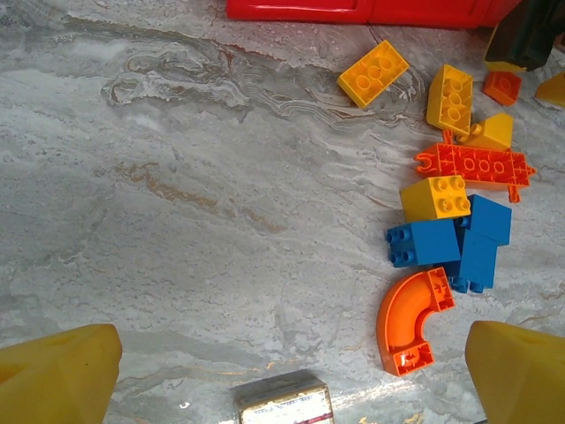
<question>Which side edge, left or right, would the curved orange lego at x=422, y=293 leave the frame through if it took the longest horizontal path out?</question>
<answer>Left</answer>
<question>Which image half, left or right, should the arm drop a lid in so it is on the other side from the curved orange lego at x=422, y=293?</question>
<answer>Left</answer>
